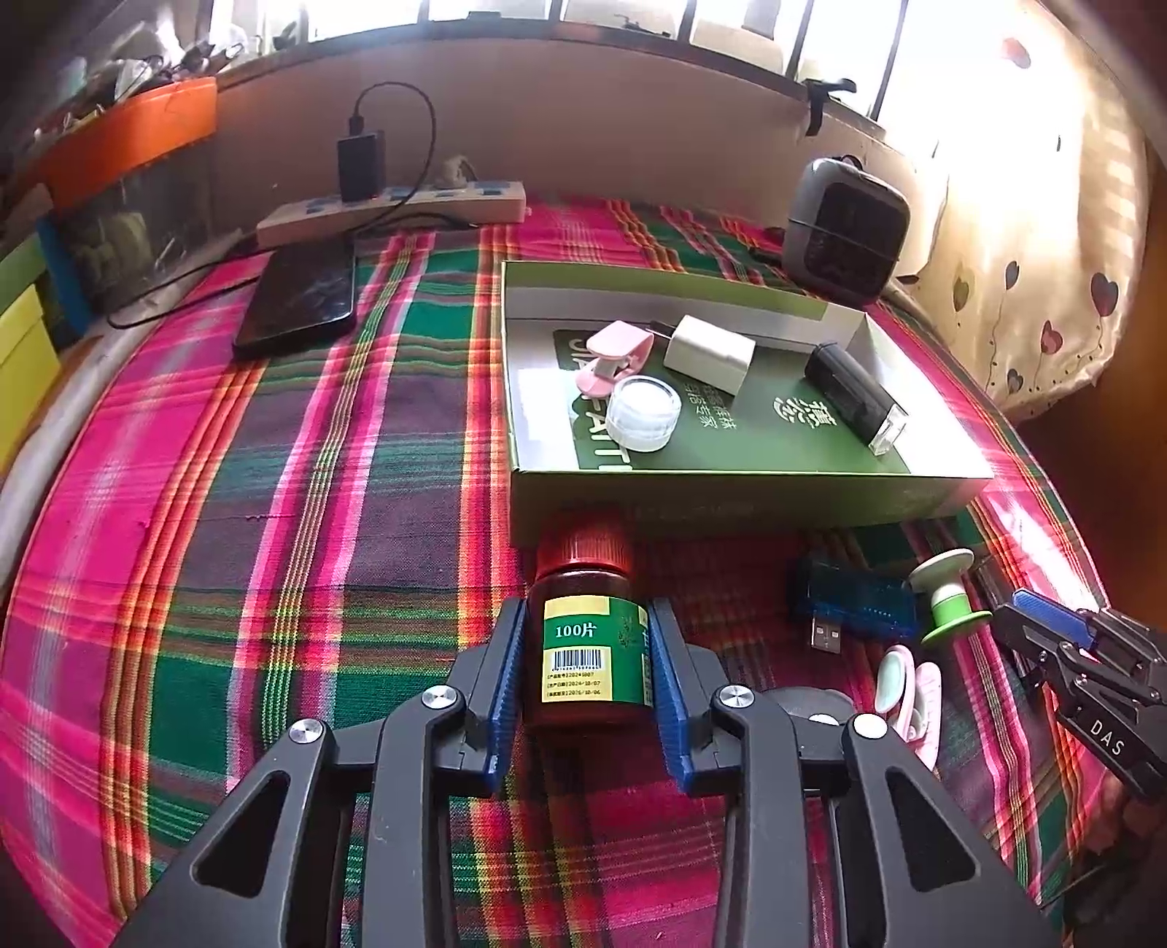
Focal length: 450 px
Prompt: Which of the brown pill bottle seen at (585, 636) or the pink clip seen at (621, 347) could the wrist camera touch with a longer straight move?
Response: The pink clip

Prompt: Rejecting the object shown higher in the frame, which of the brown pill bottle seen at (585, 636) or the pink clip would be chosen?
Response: The brown pill bottle

